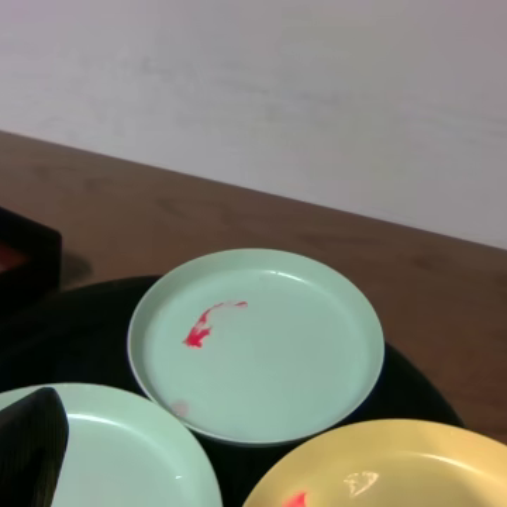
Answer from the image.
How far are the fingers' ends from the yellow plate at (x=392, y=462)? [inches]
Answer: 8.2
